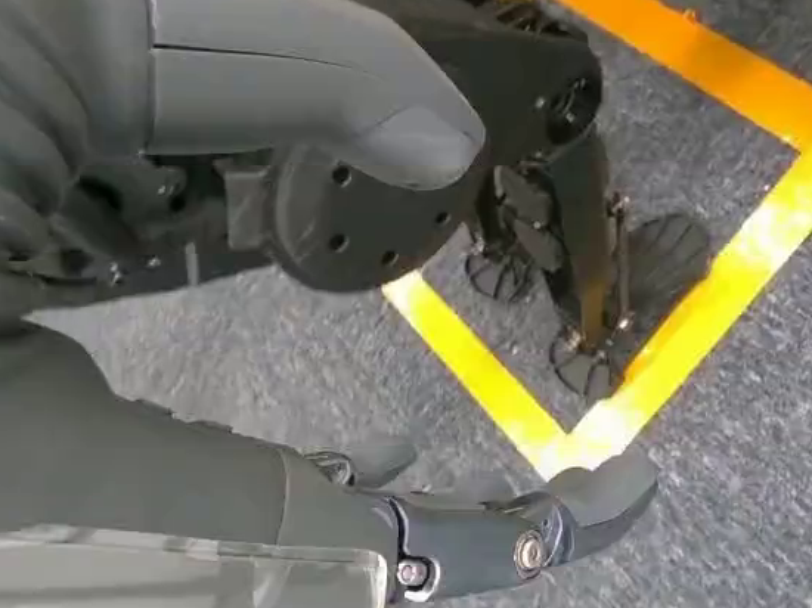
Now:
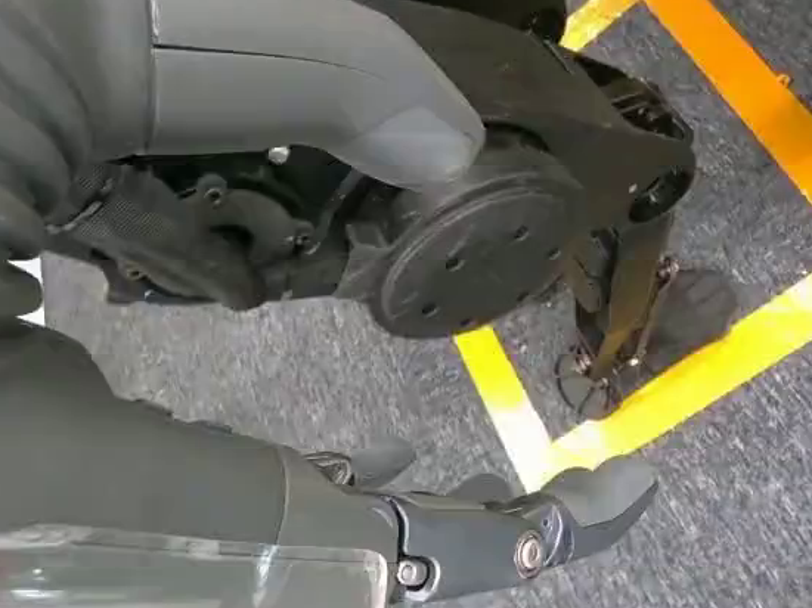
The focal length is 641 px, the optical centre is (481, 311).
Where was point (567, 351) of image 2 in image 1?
[557, 338]
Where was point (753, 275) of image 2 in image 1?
[718, 206]
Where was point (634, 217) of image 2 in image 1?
[555, 140]
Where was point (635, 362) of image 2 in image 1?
[624, 324]
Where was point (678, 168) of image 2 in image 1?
[583, 80]
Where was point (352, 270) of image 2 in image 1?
[234, 208]
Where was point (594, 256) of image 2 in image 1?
[533, 202]
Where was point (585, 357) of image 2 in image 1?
[574, 334]
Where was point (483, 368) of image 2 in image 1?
[480, 381]
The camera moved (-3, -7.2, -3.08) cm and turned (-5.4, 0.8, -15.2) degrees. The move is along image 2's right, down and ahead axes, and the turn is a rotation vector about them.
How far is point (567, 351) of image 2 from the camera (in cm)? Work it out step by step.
Match in image 1: (557, 338)
Lens distortion: small
With the camera's turn undone = (557, 338) rotated by (5.4, -0.8, 15.2) degrees = (546, 296)
Parallax in y = 296 - 351 = -55 px
Pixels from centre = 296 - 311 = -15 px
Depth = (focal length * move down - pixels from centre * move ahead) / parallax = (641 * (-7.2) - (-15) * (-3.08)) / (-55) = (-4615.2 - 46.2) / (-55) = -4661.4 / (-55) = 84.8 cm
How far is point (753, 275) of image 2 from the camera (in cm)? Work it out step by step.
Match in image 1: (718, 206)
Lens distortion: small
With the camera's turn undone = (718, 206) rotated by (5.4, -0.8, 15.2) degrees = (739, 210)
Parallax in y = 210 - 275 = -65 px
Pixels from centre = 210 - 311 = -101 px
Depth = (focal length * move down - pixels from centre * move ahead) / parallax = (641 * (-7.2) - (-101) * (-3.08)) / (-65) = (-4615.2 - 311.08) / (-65) = -4926.28 / (-65) = 75.8 cm
